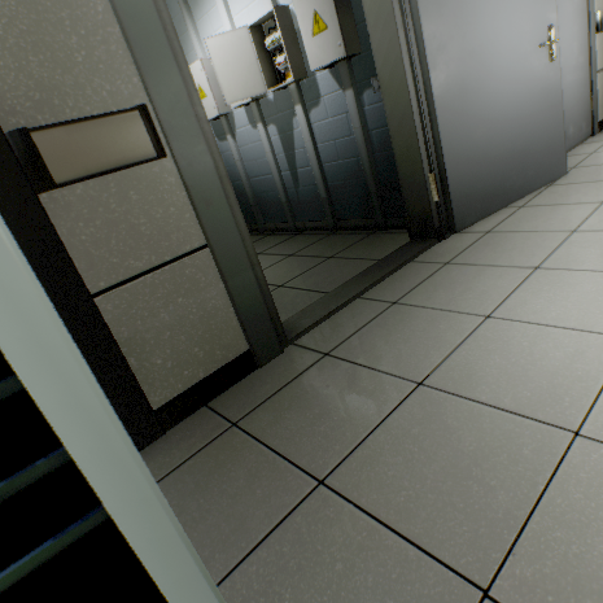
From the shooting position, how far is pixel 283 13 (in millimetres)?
3054

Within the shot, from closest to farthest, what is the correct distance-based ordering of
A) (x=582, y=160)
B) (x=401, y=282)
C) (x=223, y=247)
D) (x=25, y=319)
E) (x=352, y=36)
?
(x=25, y=319) < (x=223, y=247) < (x=401, y=282) < (x=352, y=36) < (x=582, y=160)

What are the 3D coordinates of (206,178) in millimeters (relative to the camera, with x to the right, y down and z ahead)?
(-370, -488, 1655)

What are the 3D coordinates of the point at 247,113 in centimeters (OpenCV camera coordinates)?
(-52, -183, 404)

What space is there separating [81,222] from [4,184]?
0.74 feet

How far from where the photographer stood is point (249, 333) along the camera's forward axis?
1862 millimetres

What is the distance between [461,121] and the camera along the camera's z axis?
2.50 meters

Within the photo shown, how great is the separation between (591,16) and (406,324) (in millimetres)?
4253

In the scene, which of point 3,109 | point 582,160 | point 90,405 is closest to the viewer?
point 90,405

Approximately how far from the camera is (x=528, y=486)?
3.22ft

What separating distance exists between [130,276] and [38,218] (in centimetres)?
34

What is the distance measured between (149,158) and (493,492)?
1478 mm

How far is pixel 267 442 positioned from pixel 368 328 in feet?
2.48

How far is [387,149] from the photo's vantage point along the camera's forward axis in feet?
9.90

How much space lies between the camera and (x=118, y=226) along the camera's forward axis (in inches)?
59.4

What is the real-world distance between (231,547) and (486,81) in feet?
9.32

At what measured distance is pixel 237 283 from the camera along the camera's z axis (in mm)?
1795

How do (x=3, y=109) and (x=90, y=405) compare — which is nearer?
(x=90, y=405)

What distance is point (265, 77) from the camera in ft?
11.2

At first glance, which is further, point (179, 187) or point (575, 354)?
point (179, 187)

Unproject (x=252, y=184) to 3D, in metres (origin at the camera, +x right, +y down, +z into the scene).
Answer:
(-0.53, -1.28, 4.54)

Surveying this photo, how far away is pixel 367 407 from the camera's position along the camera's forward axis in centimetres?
143

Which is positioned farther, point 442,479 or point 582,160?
point 582,160
